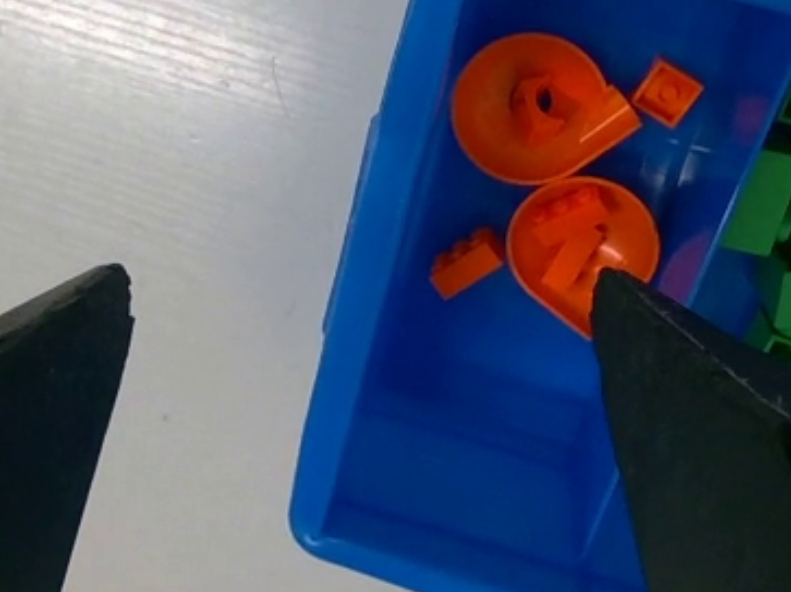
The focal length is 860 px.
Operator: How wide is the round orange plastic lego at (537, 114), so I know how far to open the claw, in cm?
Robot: 4.7 cm.
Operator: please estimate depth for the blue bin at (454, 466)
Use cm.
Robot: 29.0 cm.
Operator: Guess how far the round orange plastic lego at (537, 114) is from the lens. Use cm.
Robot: 25.5 cm.
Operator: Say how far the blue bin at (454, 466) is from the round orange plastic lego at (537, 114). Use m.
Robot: 0.124 m.
